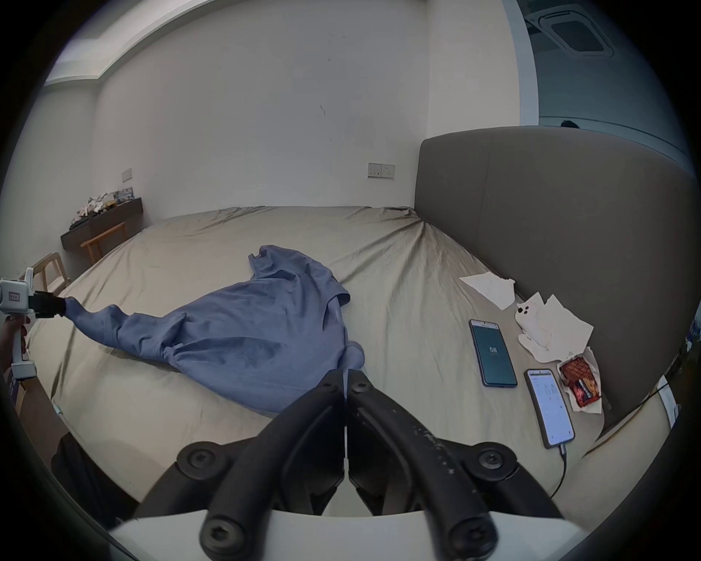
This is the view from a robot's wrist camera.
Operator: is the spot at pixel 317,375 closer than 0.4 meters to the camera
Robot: Yes
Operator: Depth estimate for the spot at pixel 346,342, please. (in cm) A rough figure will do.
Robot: 33 centimeters.
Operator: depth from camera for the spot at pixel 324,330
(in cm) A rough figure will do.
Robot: Somewhere near 34 centimeters.
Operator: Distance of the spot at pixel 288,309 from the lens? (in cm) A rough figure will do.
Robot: The spot at pixel 288,309 sits about 38 centimeters away.
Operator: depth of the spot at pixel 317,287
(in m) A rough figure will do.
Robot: Its depth is about 0.44 meters.
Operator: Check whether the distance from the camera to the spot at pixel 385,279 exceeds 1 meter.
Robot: No
